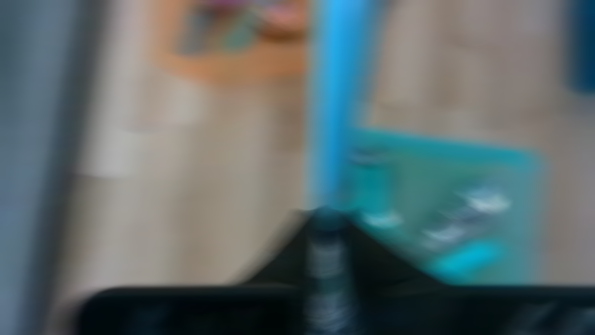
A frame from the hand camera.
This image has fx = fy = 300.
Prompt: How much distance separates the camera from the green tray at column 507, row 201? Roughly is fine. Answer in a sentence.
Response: The camera is 32 centimetres from the green tray at column 507, row 201.

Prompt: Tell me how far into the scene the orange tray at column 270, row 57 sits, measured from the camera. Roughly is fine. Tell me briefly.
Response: Depth: 34 centimetres.

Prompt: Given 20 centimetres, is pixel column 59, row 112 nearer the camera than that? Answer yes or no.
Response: No.

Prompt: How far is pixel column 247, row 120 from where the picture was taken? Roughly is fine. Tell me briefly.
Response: About 33 centimetres.

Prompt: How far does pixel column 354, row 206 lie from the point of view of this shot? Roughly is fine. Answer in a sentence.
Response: It's 31 centimetres away.

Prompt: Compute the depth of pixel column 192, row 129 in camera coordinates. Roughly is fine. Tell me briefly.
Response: Roughly 33 centimetres.

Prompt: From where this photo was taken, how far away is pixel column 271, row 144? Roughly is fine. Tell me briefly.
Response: 33 centimetres, roughly.

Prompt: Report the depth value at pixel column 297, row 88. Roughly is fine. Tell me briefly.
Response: Maybe 33 centimetres.

